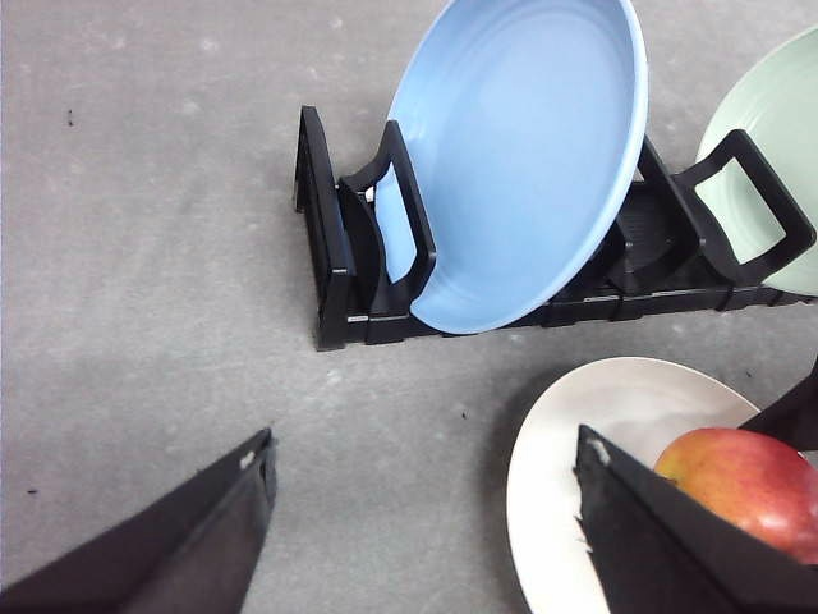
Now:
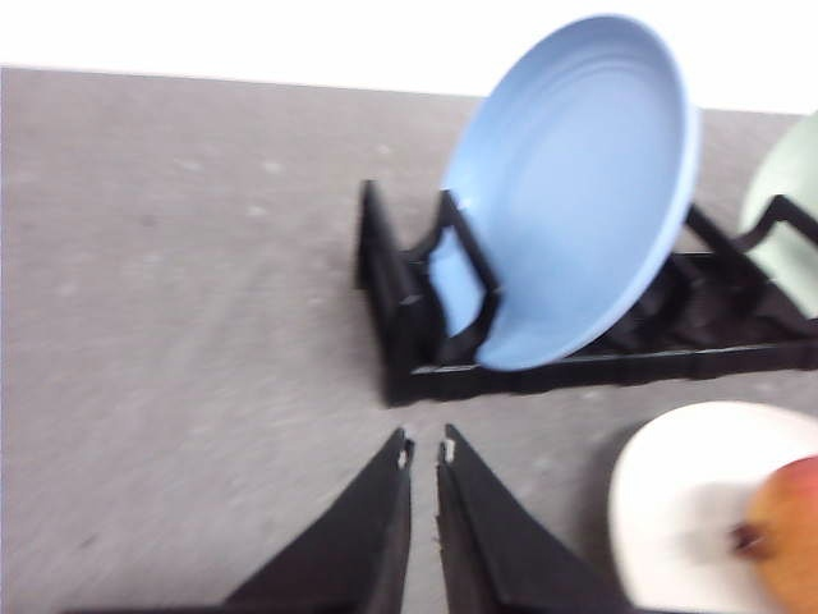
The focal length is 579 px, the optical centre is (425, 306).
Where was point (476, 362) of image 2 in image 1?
[409, 313]
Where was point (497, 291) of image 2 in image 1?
[432, 254]
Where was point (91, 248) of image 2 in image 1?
[8, 156]
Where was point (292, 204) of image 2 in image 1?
[229, 98]
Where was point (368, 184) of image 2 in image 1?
[307, 112]
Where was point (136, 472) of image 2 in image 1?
[73, 419]
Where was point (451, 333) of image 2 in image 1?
[390, 276]
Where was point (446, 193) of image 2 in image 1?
[391, 125]
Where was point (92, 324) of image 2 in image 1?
[17, 252]
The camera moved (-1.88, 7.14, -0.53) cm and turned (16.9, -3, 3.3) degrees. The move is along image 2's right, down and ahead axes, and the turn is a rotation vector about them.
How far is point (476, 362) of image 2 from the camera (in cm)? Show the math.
Match in image 1: (409, 313)
Lens distortion: small
Without the rotation = (409, 313) rotated by (-16.9, 3, -3.3) degrees = (445, 490)
Disparity in y = 490 - 362 = 128 px
Pixels from centre = 490 - 306 = 184 px
Depth = (focal length * move down - pixels from centre * move ahead) / disparity = (579 * 7.14 - 184 * (-0.53)) / 128 = (4134.06 - (-97.52)) / 128 = 4231.58 / 128 = 33.1 cm
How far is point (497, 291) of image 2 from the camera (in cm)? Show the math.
Match in image 1: (432, 254)
Lens distortion: small
Without the rotation = (432, 254) rotated by (-16.9, 3, -3.3) degrees = (465, 425)
Disparity in y = 425 - 291 = 134 px
Pixels from centre = 425 - 306 = 119 px
Depth = (focal length * move down - pixels from centre * move ahead) / disparity = (579 * 7.14 - 119 * (-0.53)) / 134 = (4134.06 - (-63.07)) / 134 = 4197.13 / 134 = 31.3 cm
